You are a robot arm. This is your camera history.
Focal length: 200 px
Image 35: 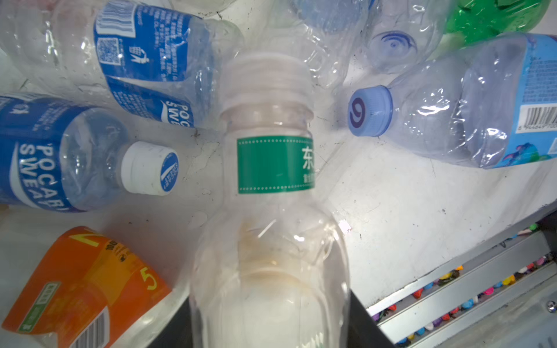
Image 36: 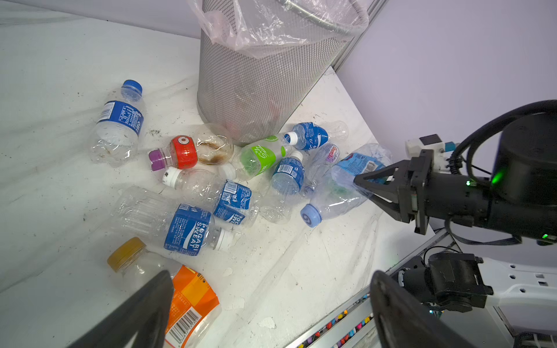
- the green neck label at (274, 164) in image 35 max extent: 1.1 in
